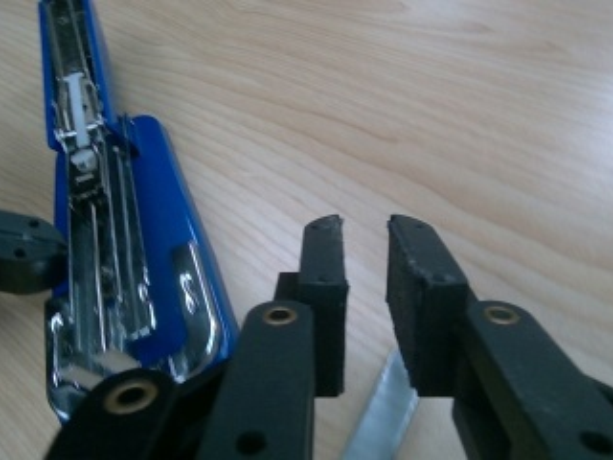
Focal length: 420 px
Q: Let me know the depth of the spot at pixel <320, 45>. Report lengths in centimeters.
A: 22.6 centimeters
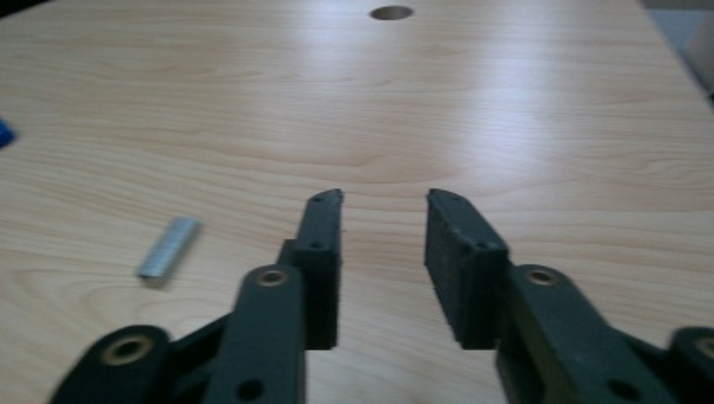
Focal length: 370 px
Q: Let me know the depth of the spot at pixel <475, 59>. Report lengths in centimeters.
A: 31.2 centimeters
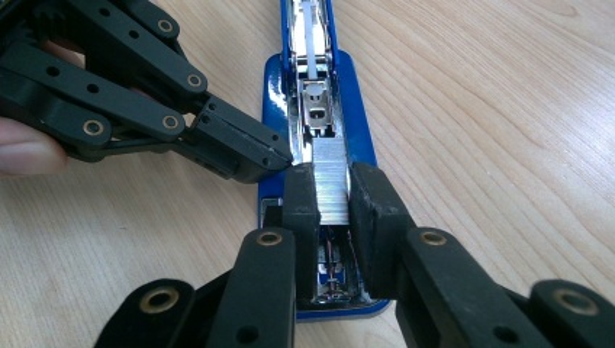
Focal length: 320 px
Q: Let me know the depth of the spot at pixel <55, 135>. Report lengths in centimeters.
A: 8.9 centimeters
